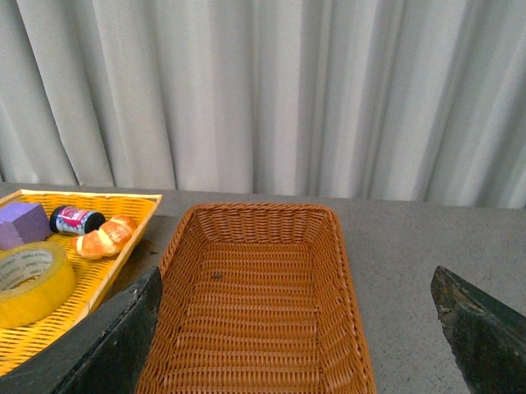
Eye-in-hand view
<question>Which one is closer to the fingertips here, the brown basket at 260,315 or the yellow basket at 20,342?</question>
<answer>The brown basket.</answer>
<question>Estimate the left/right move needed to align the gripper with the tape. No need to be exact.</question>
<answer>299 mm left.</answer>
<question>Distance the end effector must still advance to come level with the tape? No need to be exact.</question>
<answer>Approximately 204 mm.</answer>
<question>How much higher or lower than the tool line is the tape, as seen by the wrist camera? No need to be exact.</question>
<answer>238 mm down.</answer>
